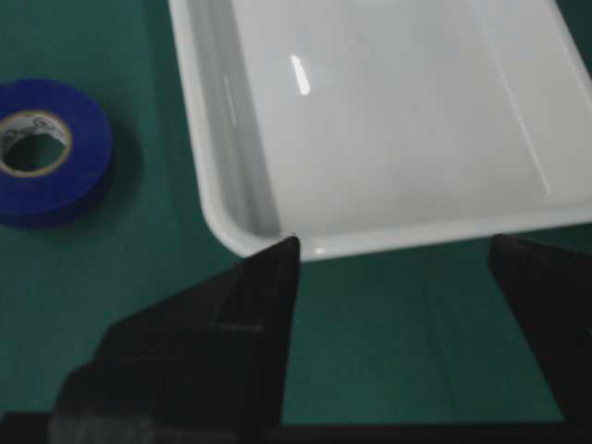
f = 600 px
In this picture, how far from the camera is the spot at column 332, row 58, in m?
Around 0.359 meters.
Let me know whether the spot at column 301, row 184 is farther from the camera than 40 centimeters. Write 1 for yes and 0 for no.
0
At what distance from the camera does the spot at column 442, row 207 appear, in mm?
Around 332 millimeters.
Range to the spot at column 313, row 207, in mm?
Around 318 millimeters.
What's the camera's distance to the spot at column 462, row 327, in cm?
Around 30.6 centimeters.
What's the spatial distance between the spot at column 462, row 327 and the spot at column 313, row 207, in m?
Around 0.099 meters.
